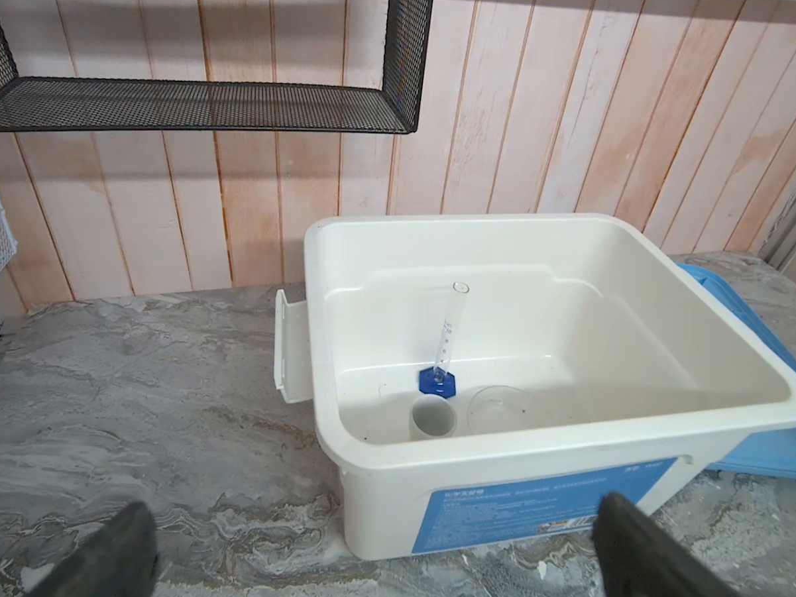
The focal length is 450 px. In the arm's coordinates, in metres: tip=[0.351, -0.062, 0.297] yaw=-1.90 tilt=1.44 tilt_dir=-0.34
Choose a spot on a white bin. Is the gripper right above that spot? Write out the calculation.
White bin: pixel (474, 226)
Where the gripper would land: below the image
Error right in the image ~ 0.111 m
Error up in the image ~ 0.327 m
Image right, in the arm's axes = (cos(yaw), sin(yaw)) = (cos(-1.90), sin(-1.90)) = (-0.323, -0.946)
Image up, in the arm's axes = (-sin(yaw), cos(yaw)) = (0.946, -0.323)
Move = error right * image right + error up * image up = 0.111 * (-0.323, -0.946) + 0.327 * (0.946, -0.323) = (0.273, -0.211) m
Target = tip + move = (0.351, -0.062) + (0.273, -0.211) = (0.624, -0.273) m
Distance to move = sqrt(0.273**2 + (-0.211)**2) = 0.345 m
Lined up (within 0.02 m)? 0.345 >= 0.02, so no
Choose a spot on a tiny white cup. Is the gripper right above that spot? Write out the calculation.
Tiny white cup: pixel (433, 413)
Where the gripper would land: below the image
Error right in the image ~ 0.076 m
Error up in the image ~ 0.227 m
Image right, in the arm's axes = (cos(yaw), sin(yaw)) = (cos(-1.90), sin(-1.90)) = (-0.323, -0.946)
Image up, in the arm's axes = (-sin(yaw), cos(yaw)) = (0.946, -0.323)
Move = error right * image right + error up * image up = 0.076 * (-0.323, -0.946) + 0.227 * (0.946, -0.323) = (0.190, -0.145) m
Target = tip + move = (0.351, -0.062) + (0.190, -0.145) = (0.541, -0.207) m
Distance to move = sqrt(0.190**2 + (-0.145)**2) = 0.239 m
Lined up (within 0.02 m)? 0.239 >= 0.02, so no
